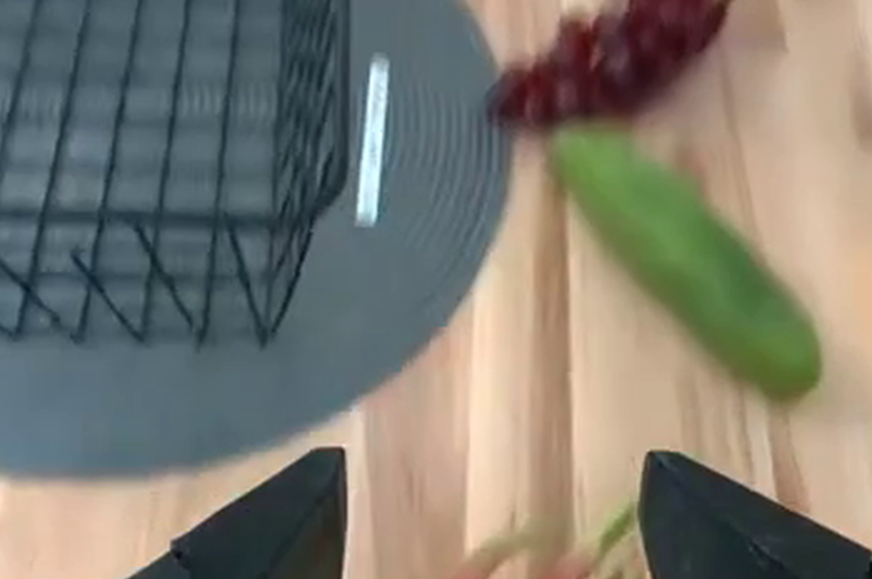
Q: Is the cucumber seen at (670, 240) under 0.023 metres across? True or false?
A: False
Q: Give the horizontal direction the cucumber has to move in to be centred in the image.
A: Left
